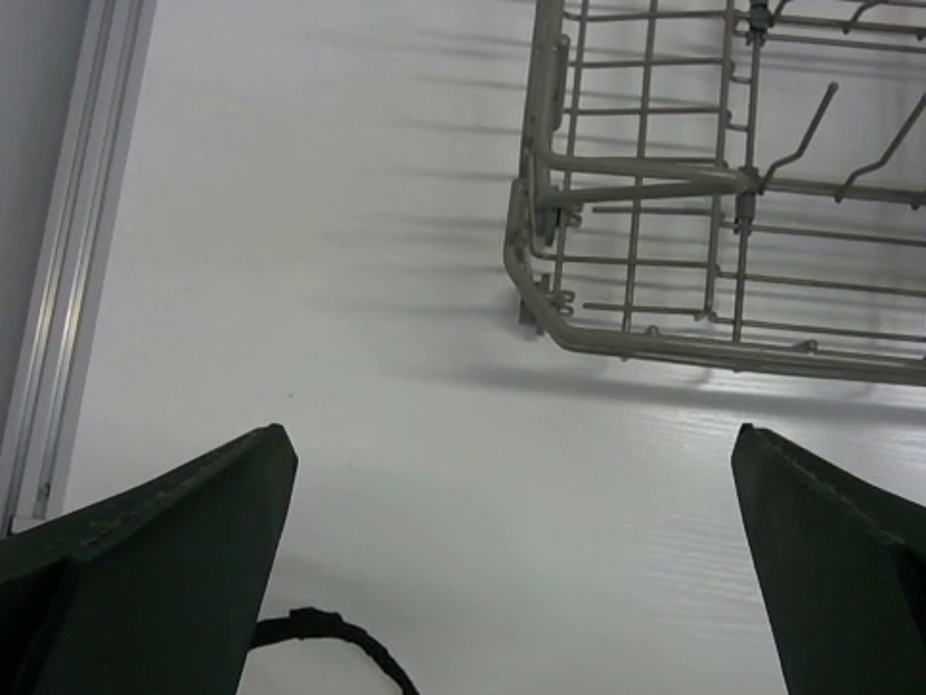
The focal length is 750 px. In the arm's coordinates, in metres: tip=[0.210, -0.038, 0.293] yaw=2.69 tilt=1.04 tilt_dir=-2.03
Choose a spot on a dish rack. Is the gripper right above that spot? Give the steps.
Dish rack: at (793, 161)
Going straight down, the gripper lands at: (526, 464)
Gap right in the picture ≈ 0.150 m
Gap up in the picture ≈ 0.164 m
Picture right, in the arm's axes = (cos(yaw), sin(yaw)) = (cos(2.69), sin(2.69)) = (-0.900, 0.436)
Picture up, in the arm's axes = (-sin(yaw), cos(yaw)) = (-0.436, -0.900)
Move = gap right × picture right + gap up × picture up = 0.150 × (-0.900, 0.436) + 0.164 × (-0.436, -0.900) = (-0.207, -0.082) m
New position = tip + move = (0.210, -0.038) + (-0.207, -0.082) = (0.003, -0.120) m
Distance to move = √((-0.207)² + (-0.082)²) = 0.223 m
Lined up (within 0.02 m)? 0.223 ≥ 0.02, so no
